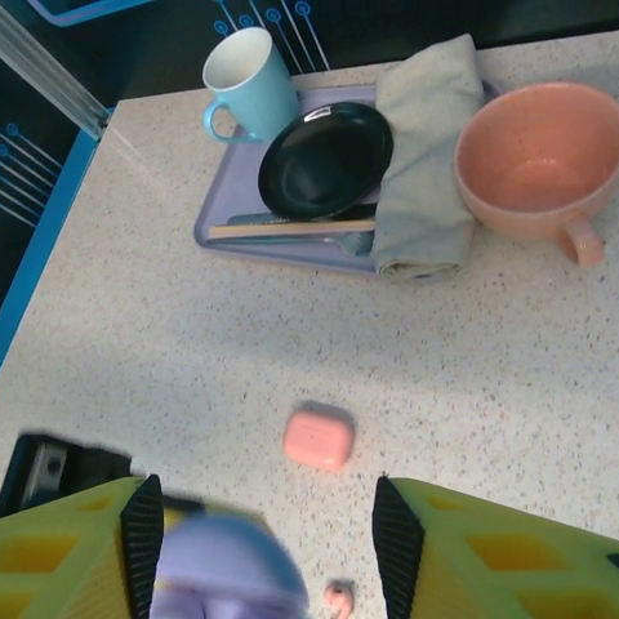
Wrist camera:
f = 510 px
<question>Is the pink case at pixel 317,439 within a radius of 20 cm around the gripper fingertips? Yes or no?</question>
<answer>No</answer>
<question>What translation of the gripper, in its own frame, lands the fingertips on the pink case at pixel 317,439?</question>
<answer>Right: 4.7 cm, down: 21.0 cm, forward: 26.7 cm</answer>
